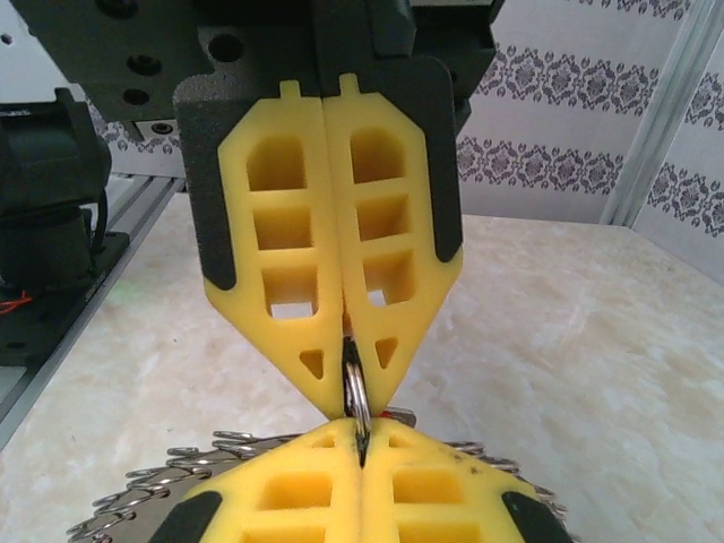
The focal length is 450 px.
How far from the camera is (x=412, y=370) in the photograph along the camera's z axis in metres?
0.341

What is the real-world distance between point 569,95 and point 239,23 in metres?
0.719

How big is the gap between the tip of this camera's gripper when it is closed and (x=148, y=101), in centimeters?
9.2

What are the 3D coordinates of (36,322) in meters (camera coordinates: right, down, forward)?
(-0.236, 0.034, 0.318)

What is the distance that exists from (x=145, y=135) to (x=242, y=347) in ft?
0.784

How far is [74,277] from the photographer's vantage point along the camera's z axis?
1.175 feet

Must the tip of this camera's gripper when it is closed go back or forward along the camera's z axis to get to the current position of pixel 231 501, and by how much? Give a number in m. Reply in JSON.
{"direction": "back", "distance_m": 0.032}

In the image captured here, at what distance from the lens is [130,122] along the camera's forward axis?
4.39 inches

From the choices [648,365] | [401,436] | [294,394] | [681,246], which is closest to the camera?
[401,436]

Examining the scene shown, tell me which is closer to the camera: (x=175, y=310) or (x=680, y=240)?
(x=175, y=310)

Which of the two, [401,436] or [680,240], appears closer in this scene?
[401,436]

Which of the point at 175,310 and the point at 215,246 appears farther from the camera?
the point at 175,310

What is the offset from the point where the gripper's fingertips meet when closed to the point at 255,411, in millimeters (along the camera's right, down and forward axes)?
(-69, 51, 191)

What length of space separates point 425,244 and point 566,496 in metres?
0.241

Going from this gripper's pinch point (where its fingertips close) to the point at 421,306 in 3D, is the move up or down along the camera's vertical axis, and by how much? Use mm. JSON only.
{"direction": "up", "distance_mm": 29}

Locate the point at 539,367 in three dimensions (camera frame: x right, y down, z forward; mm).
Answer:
(146, 75, 365)

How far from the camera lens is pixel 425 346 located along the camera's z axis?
14.56 inches

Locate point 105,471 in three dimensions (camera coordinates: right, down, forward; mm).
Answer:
(-136, 104, 234)

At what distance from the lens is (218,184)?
81 millimetres

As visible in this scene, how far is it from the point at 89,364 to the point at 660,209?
803mm

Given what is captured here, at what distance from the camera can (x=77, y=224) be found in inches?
13.70

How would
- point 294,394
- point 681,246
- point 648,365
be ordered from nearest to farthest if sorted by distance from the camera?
1. point 294,394
2. point 648,365
3. point 681,246

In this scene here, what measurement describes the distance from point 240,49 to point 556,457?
0.295 metres

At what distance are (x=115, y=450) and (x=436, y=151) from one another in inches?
9.86

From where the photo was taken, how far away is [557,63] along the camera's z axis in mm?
649

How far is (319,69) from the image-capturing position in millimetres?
82

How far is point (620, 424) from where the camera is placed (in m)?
0.317
